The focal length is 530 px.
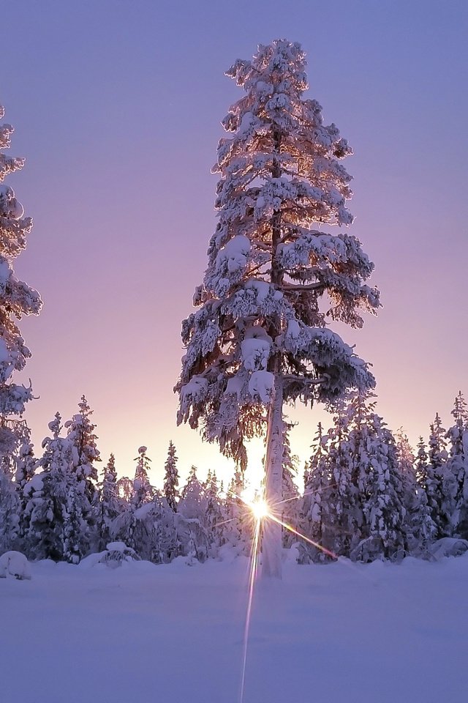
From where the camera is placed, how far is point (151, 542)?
2919cm

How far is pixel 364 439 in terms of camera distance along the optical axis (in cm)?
3372

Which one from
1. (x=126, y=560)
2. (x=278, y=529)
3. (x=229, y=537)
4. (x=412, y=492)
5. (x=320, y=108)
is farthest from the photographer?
(x=229, y=537)

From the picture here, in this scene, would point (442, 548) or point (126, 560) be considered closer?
point (126, 560)

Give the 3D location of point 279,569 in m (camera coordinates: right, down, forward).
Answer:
(1.13, 5.36, 13.01)

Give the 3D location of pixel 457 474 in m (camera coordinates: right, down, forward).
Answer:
(15.05, 8.30, 35.56)

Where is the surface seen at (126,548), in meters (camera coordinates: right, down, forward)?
(-4.48, 8.18, 21.91)

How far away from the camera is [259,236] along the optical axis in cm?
1578

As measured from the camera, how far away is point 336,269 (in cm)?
1521

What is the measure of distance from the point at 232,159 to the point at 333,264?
4.53m

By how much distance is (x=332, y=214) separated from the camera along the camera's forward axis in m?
15.4

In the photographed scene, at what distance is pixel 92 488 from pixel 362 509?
17.4 m

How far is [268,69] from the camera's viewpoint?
50.7 ft

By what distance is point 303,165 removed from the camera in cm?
1580

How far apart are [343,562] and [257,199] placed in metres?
23.7

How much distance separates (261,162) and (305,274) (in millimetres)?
3391

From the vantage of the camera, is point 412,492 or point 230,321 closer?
point 230,321

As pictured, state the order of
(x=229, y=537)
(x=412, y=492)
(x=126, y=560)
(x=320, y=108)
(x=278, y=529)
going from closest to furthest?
(x=278, y=529)
(x=320, y=108)
(x=126, y=560)
(x=412, y=492)
(x=229, y=537)

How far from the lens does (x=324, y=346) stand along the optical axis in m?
14.2

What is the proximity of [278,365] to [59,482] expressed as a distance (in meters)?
21.1

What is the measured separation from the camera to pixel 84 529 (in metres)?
31.8

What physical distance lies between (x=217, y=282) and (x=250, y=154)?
181 inches

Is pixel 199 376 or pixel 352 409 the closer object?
pixel 199 376
